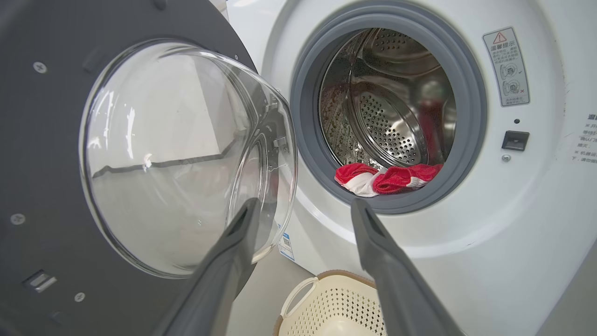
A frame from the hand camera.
the surface at (410, 106) depth beyond the surface at (394, 262):
23.9 inches
farthest of the surface at (440, 47) and the surface at (137, 83):
the surface at (440, 47)
sensor-to-surface at (531, 88) distance:
9.2 inches
the surface at (159, 95) distance to camera:
8.7 inches
the surface at (440, 47) to the surface at (159, 95) dist:
12.7 inches
camera range to the surface at (189, 163):
9.2 inches
